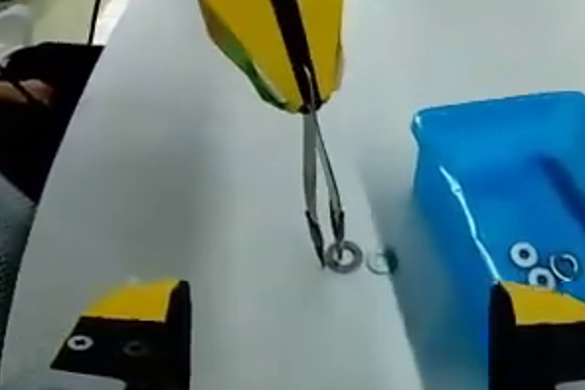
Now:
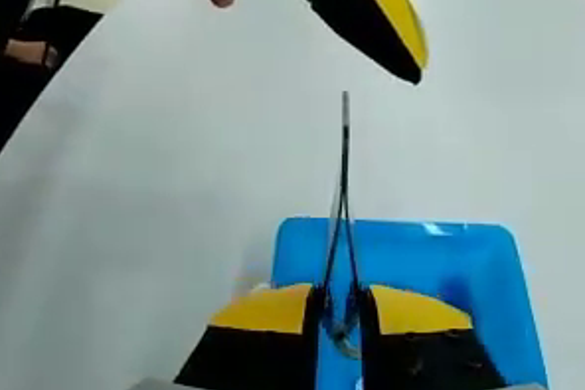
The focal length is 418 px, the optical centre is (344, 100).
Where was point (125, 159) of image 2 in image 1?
[201, 127]
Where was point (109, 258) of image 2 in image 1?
[224, 216]
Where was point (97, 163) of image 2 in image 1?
[173, 137]
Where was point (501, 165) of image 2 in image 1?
[534, 70]
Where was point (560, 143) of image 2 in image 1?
[572, 49]
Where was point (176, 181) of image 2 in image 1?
[264, 132]
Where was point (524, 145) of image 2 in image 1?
[546, 53]
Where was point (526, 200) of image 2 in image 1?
hidden
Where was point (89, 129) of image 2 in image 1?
[150, 112]
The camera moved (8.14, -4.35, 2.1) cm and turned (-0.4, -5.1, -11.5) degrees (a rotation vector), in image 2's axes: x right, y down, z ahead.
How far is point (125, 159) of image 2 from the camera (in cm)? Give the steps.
Match in image 1: (201, 127)
Lens distortion: too large to triangulate
Estimated depth ≈ 27.3 cm
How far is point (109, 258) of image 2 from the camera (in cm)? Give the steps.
Match in image 1: (224, 216)
Lens distortion: too large to triangulate
Estimated depth ≈ 21.0 cm
